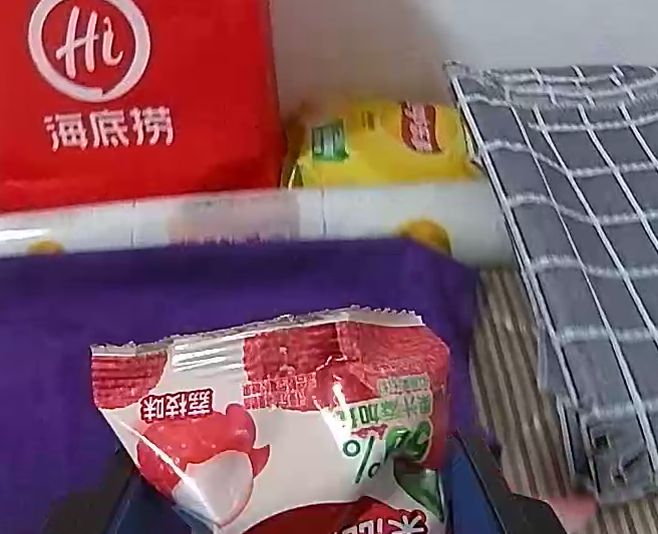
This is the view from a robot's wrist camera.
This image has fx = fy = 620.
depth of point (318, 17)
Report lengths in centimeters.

Somewhere near 46.4 centimeters.

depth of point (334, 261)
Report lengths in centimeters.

Somewhere near 38.1 centimeters.

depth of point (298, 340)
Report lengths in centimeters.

Somewhere near 10.3 centimeters.

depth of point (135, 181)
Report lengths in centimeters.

Somewhere near 42.1 centimeters.

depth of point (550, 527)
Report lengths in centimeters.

Somewhere near 8.3 centimeters.

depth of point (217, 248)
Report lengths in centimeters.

Somewhere near 38.2 centimeters.

